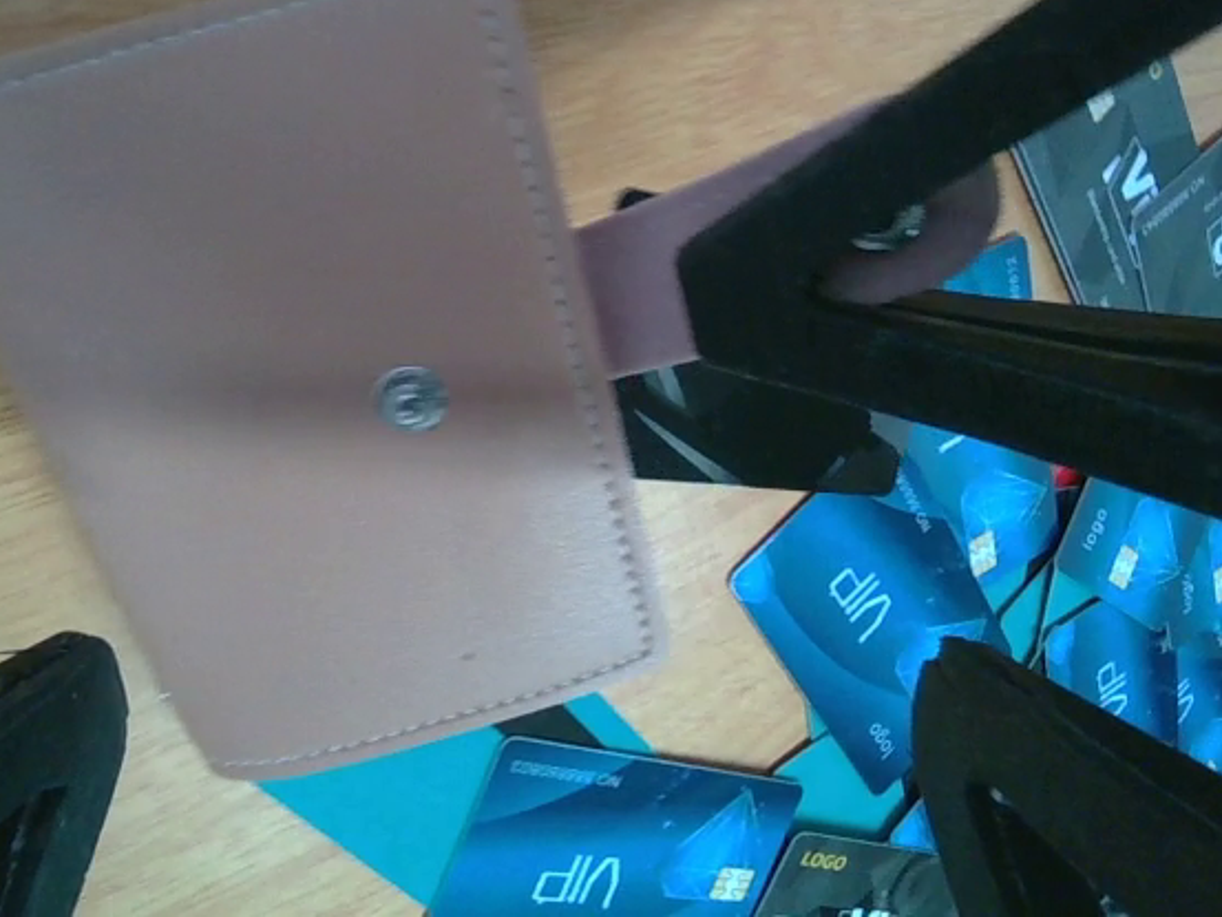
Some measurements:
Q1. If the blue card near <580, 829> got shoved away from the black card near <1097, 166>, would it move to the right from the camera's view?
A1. No

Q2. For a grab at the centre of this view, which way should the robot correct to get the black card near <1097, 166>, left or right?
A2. Right

